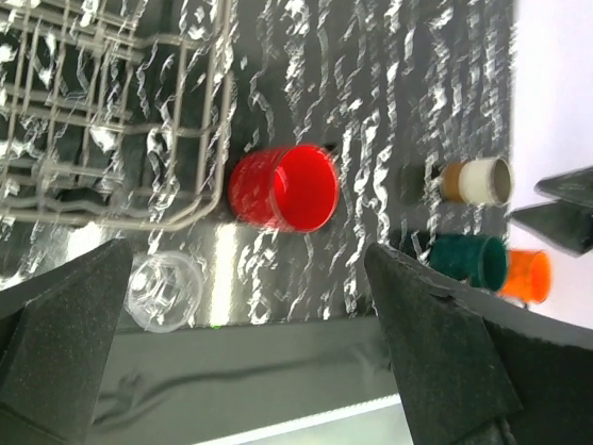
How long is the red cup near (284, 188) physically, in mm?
117 mm
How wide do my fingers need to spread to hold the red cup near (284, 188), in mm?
80 mm
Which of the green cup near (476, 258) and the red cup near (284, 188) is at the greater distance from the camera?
the green cup
